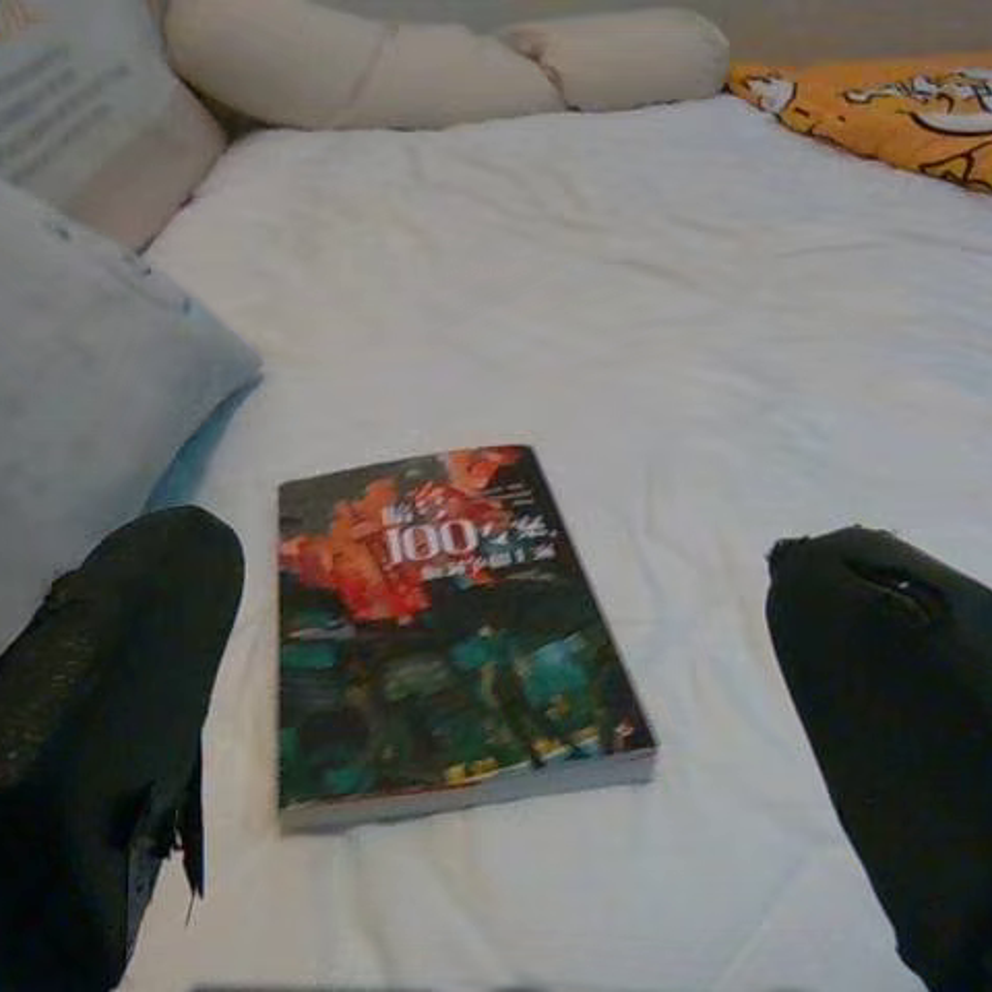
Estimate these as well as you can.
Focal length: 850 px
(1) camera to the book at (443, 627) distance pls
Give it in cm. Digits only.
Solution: 37.7
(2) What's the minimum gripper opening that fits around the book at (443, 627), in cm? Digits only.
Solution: 14.2
